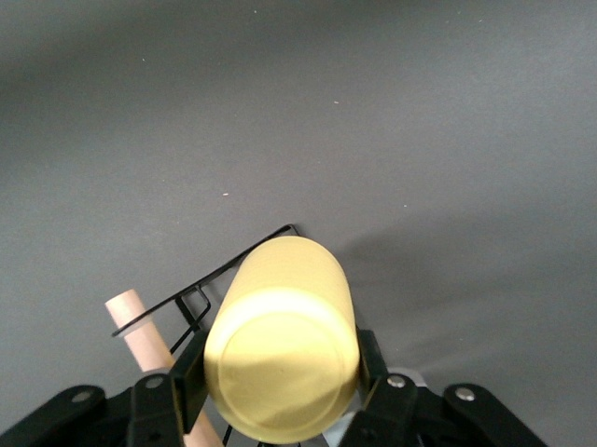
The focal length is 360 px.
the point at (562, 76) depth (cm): 30
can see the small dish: No
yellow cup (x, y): (280, 349)
